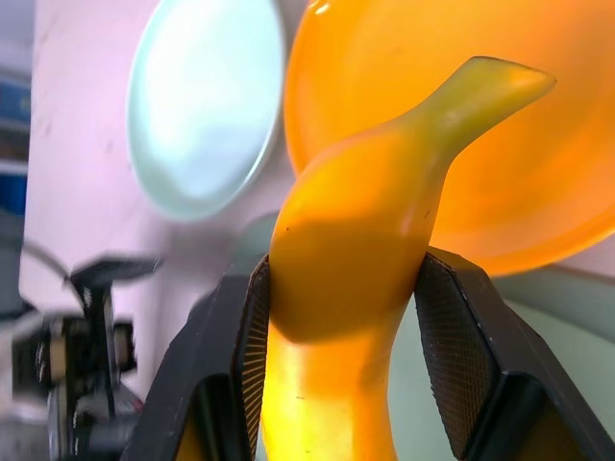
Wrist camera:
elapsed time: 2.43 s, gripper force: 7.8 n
> Which is farther away in this picture, point (436, 28) or point (364, 421)?
point (436, 28)
> How far is point (393, 293) from point (436, 28)? Report lengths in cm. Digits only.
16.9
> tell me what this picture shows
a black gripper is holding a yellow banana above a table with an orange plate and a pale blue dish on it.
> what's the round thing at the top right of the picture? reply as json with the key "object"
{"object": "orange plate"}
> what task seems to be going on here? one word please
grasping
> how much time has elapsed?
2.43 seconds
> Give me the range from the camera to point (316, 222). Report lengths in cm. Digits only.
8.2
> What's the distance from my viewpoint to point (475, 132)? Report lengths in cm. Digits only.
8.5
